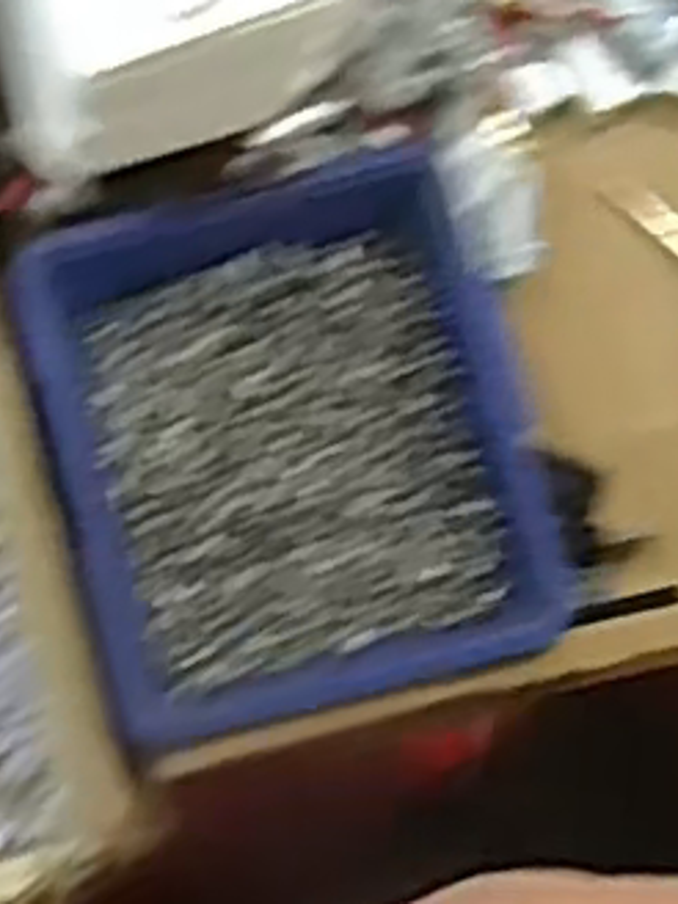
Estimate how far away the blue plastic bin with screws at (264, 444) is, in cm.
47.9
